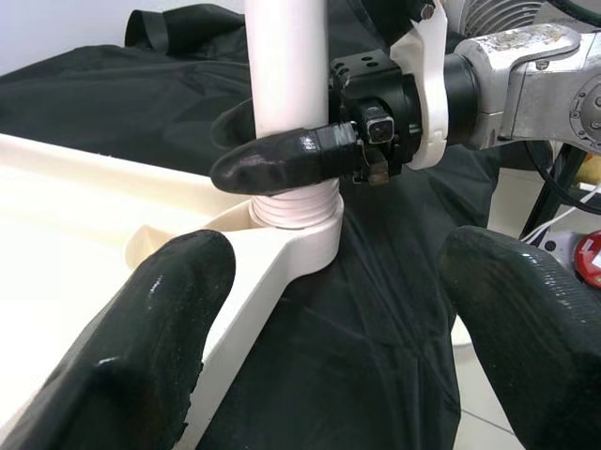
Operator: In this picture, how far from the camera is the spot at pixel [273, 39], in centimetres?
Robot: 15.9 centimetres
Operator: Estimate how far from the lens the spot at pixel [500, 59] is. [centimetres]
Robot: 17.9 centimetres
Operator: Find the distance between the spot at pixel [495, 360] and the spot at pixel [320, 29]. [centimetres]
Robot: 14.4 centimetres
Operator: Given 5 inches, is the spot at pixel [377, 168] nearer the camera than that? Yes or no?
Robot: no
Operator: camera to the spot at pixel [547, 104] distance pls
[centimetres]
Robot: 18.7 centimetres
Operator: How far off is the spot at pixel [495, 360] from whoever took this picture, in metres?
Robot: 0.076 metres
